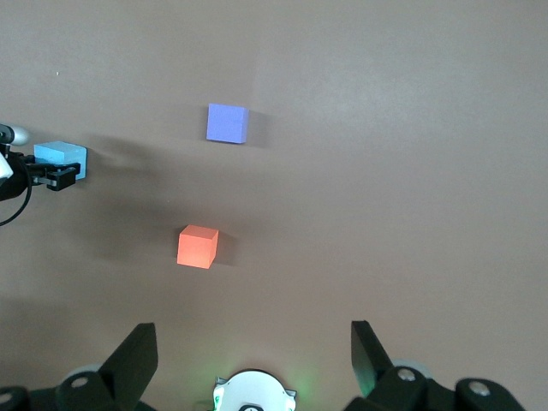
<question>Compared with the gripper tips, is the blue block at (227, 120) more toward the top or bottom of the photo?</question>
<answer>top</answer>
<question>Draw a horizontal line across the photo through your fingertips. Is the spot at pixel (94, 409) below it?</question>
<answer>yes</answer>
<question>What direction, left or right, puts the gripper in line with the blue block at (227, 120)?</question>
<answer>left</answer>
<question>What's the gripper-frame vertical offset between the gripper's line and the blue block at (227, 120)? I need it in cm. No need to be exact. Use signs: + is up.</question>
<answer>+16</answer>
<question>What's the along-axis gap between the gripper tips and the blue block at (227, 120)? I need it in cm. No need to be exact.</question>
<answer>41</answer>
